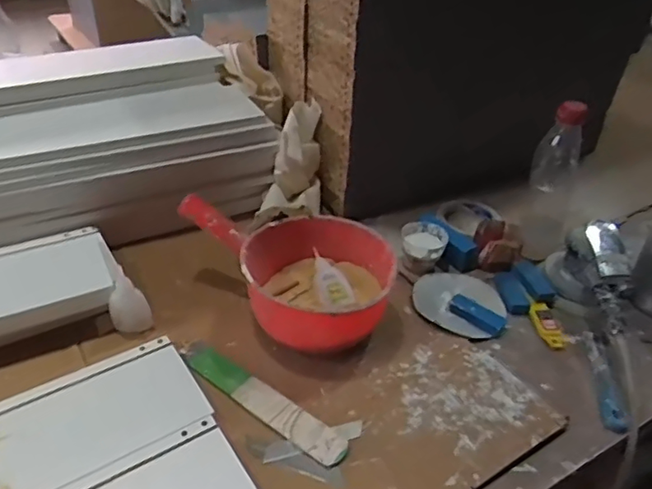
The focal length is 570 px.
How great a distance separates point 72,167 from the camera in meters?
0.81

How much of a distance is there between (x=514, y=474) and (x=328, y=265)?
1.005ft

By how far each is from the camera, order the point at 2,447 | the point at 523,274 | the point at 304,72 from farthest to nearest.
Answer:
the point at 304,72, the point at 523,274, the point at 2,447

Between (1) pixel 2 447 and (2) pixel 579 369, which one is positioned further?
(2) pixel 579 369

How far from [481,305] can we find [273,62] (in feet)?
1.65

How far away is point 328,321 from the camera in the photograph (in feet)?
1.85

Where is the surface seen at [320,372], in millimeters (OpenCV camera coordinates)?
(-6, 140, 627)

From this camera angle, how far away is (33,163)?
0.82 m

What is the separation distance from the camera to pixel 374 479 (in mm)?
524

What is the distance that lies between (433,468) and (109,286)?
0.38 m

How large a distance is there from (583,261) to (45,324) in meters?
0.63

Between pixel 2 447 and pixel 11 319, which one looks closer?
pixel 2 447

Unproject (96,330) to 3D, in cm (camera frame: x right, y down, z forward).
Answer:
(-26.1, 9.8, 65.1)

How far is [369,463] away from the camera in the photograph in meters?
0.54

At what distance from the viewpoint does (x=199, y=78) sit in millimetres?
898

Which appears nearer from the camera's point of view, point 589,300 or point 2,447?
point 2,447

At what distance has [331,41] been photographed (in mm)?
747

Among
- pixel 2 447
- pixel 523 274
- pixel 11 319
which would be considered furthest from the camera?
pixel 523 274

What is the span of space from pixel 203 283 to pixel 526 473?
0.43 m

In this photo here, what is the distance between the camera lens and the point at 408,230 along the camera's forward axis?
80.5 cm

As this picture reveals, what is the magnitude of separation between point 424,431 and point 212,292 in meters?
0.30

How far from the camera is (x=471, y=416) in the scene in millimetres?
587

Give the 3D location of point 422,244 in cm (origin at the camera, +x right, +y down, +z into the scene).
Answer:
(13.4, -0.1, 79.1)
